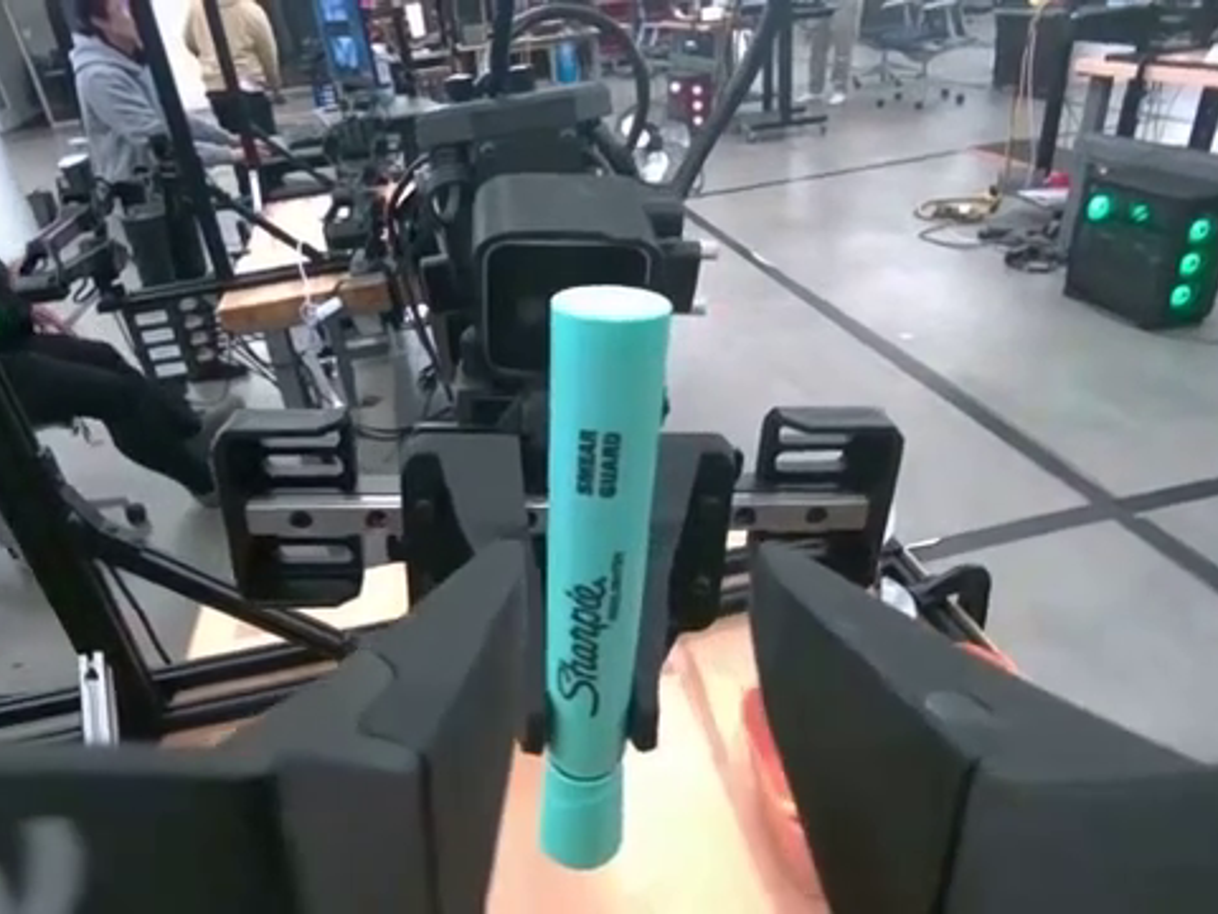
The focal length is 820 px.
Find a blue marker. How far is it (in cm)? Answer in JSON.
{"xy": [607, 318], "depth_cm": 11.8}
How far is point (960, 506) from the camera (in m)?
2.22
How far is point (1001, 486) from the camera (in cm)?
227.4
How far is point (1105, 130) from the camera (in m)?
3.64
